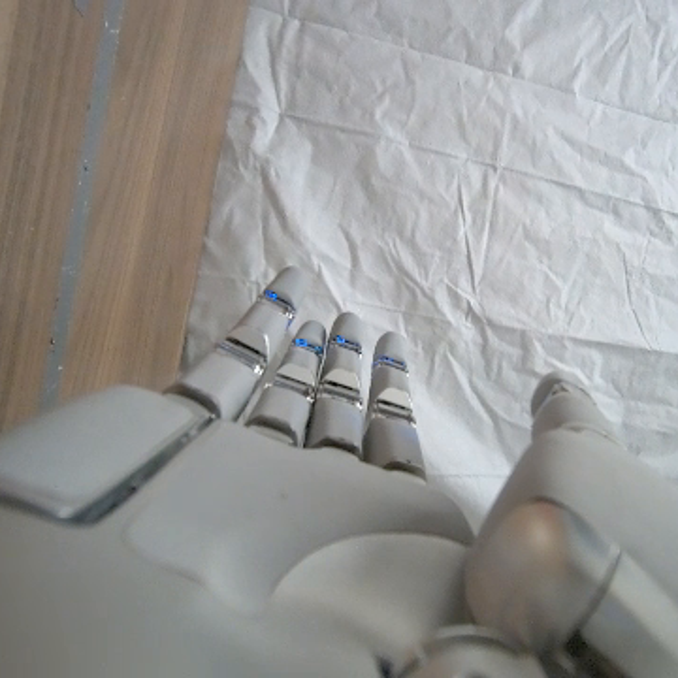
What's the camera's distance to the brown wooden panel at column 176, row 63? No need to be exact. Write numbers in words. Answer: thirty-six centimetres
